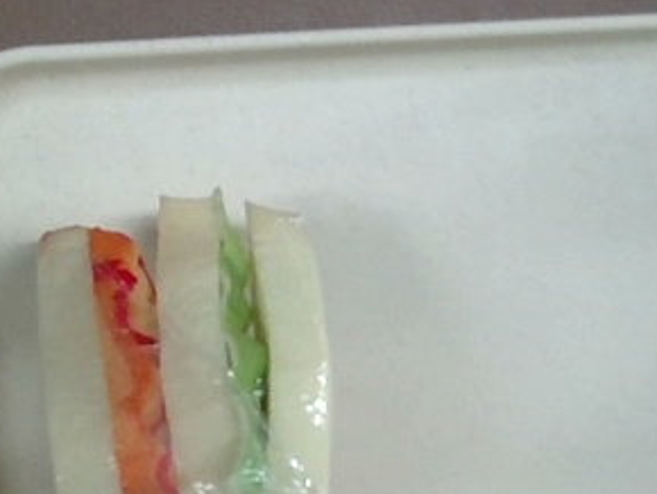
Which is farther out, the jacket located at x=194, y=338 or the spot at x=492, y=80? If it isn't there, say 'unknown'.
unknown

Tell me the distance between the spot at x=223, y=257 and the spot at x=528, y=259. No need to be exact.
9cm

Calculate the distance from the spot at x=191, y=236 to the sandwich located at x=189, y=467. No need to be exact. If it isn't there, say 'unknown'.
5cm

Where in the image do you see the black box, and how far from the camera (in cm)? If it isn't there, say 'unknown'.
unknown

